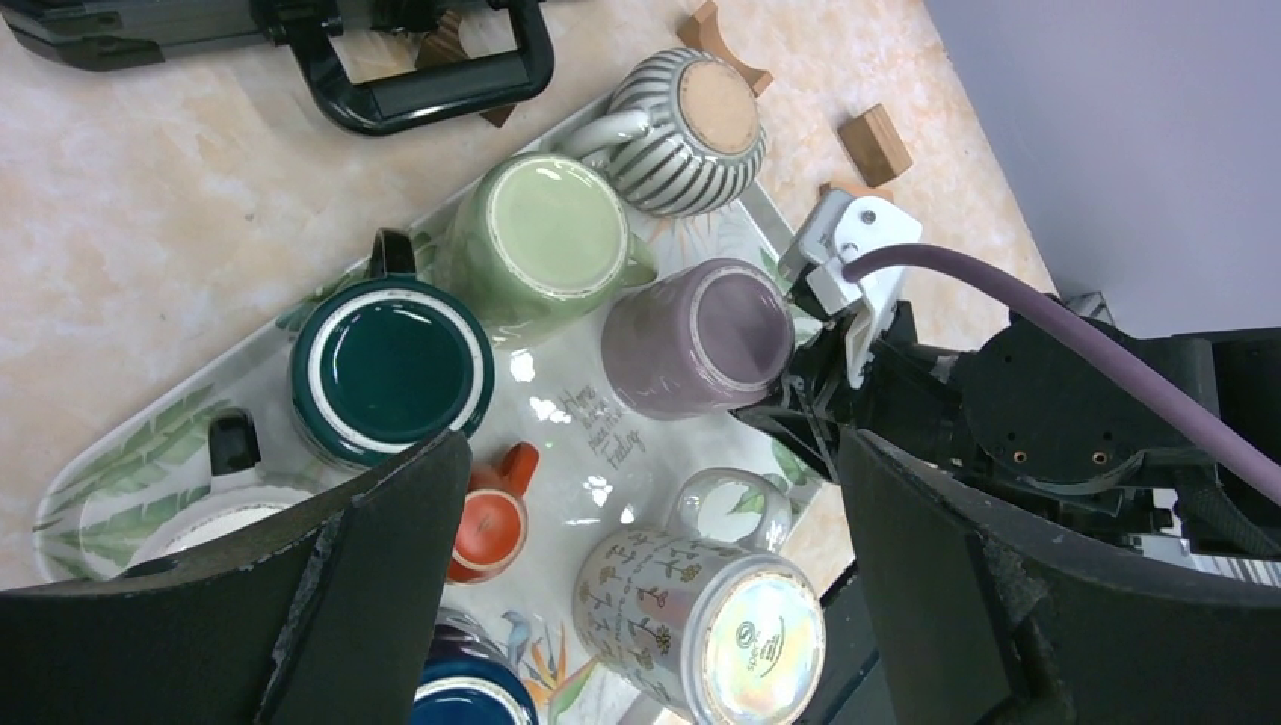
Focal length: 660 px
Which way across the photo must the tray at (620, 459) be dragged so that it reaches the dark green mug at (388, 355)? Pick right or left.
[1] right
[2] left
[2]
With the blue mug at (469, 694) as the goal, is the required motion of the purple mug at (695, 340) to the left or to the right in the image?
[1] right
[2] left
[2]
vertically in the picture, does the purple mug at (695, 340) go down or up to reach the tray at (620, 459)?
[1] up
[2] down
[2]
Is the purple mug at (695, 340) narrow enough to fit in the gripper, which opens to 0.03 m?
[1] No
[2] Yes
[1]
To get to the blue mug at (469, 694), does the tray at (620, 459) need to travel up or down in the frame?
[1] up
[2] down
[2]
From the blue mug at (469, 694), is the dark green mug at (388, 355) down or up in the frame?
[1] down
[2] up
[2]
